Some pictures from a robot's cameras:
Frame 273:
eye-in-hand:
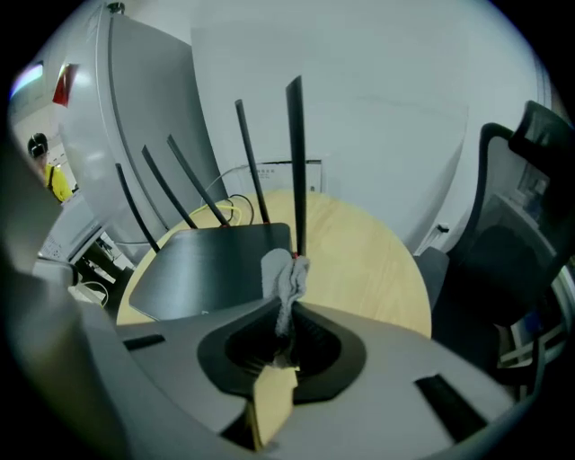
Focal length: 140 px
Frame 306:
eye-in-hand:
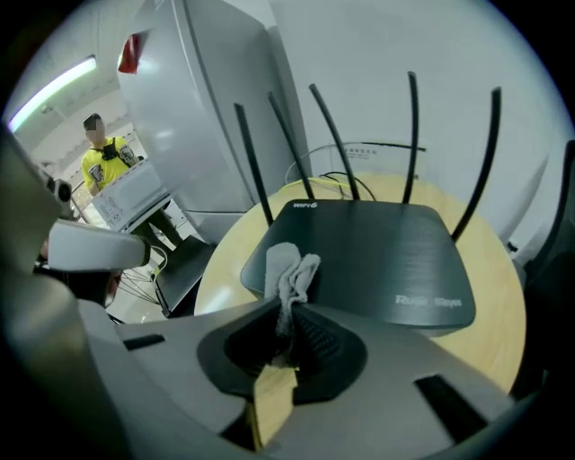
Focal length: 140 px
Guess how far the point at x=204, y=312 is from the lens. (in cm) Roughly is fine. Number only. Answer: 16
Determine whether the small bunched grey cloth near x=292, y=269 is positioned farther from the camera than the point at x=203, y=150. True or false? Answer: false
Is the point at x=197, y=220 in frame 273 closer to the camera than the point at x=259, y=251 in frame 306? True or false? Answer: false
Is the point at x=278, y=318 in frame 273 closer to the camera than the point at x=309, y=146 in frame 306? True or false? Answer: true
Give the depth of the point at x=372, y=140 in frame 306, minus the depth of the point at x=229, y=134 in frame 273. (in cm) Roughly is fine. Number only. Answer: -6
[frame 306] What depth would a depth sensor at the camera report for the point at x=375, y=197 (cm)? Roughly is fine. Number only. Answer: 27
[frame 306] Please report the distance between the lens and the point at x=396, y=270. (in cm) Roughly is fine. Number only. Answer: 11
